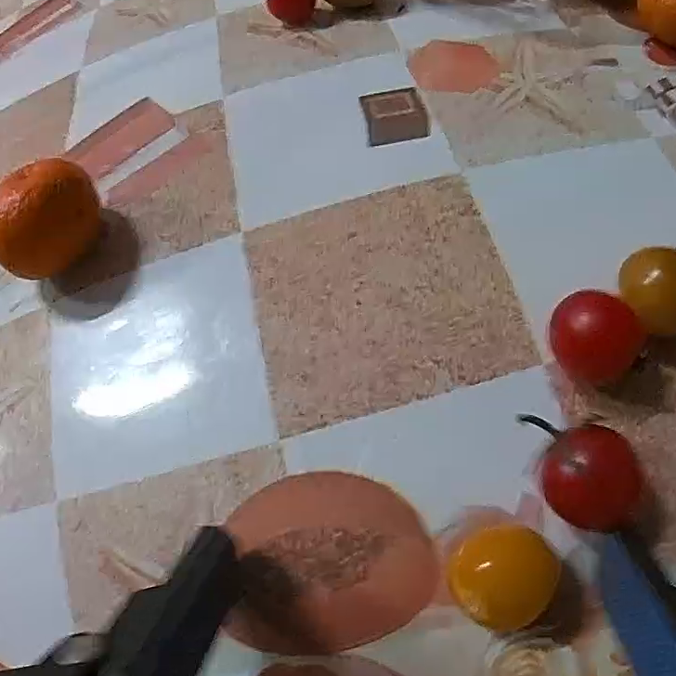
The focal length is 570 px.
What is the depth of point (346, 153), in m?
0.164
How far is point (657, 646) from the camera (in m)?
0.082
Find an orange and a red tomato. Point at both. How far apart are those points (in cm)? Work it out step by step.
Orange: at (41, 217), depth: about 13.2 cm
Red tomato: at (598, 335), depth: about 12.0 cm
Gap in the image plane: about 15.0 cm
Depth gap = 13.2 - 12.0 = 1.2 cm
Total distance = sqrt(gap in the image plane^2 + depth gap^2) = sqrt(15.0^2 + 1.2^2) = 15.0 cm
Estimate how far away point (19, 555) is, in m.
0.124
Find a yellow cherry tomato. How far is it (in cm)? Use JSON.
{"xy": [505, 569], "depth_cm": 10.4}
